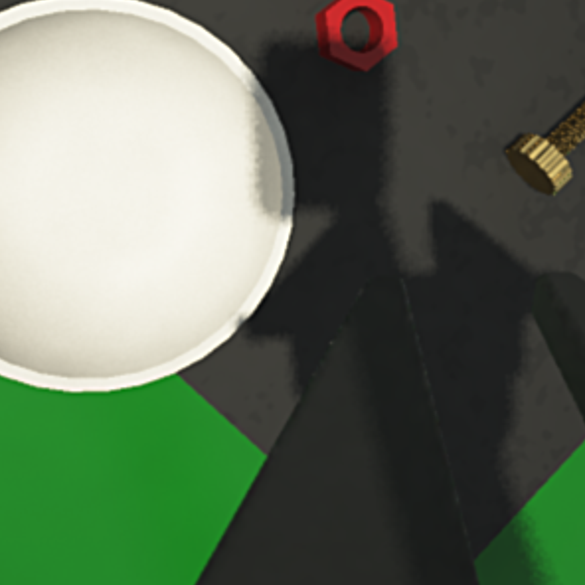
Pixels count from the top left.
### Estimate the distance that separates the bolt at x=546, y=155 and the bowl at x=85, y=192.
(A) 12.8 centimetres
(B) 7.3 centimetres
A

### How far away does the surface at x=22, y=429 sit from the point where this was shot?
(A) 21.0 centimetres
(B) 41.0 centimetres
A

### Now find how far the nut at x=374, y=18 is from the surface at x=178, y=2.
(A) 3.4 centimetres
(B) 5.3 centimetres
B

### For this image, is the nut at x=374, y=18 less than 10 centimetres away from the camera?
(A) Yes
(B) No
B

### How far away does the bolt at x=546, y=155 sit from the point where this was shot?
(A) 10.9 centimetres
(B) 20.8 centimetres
B

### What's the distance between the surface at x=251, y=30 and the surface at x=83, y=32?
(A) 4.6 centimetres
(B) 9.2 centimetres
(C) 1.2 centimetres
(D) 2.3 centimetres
A

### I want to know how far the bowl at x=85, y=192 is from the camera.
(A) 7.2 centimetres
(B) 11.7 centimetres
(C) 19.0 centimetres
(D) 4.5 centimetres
C

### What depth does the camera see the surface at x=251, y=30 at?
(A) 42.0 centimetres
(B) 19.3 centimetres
B

